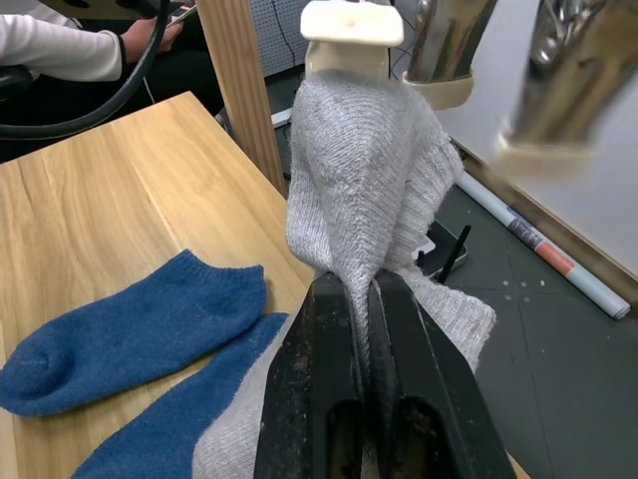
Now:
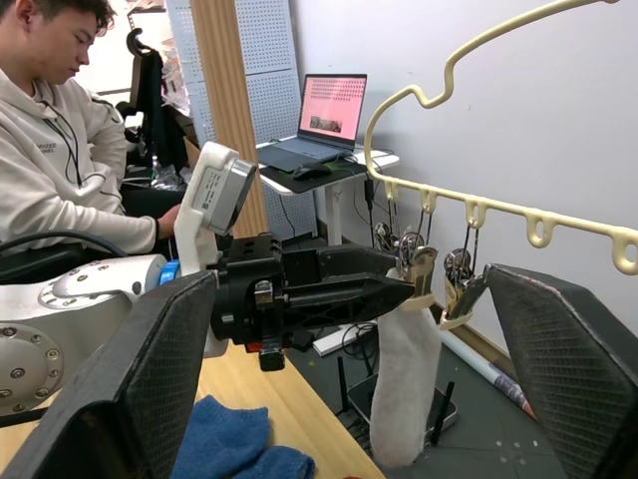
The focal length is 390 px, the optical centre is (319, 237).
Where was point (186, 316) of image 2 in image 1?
on the gripper
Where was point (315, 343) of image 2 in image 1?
hidden
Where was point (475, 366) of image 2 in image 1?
[489, 208]
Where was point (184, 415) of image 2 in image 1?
on the gripper
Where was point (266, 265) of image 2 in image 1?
moved
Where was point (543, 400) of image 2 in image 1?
on the gripper
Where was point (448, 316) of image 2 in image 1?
moved
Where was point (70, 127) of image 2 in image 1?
out of view
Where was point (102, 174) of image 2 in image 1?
out of view
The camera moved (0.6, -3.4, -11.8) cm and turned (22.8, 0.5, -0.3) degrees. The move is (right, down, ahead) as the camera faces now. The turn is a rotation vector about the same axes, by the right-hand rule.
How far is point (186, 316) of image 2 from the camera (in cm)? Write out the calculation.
Same point in image 1: it moves with the camera, so can't triangulate
Depth ≈ 8.3 cm
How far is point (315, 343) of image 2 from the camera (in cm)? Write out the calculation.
Same point in image 1: hidden, so can't triangulate
Depth ≈ 125.9 cm
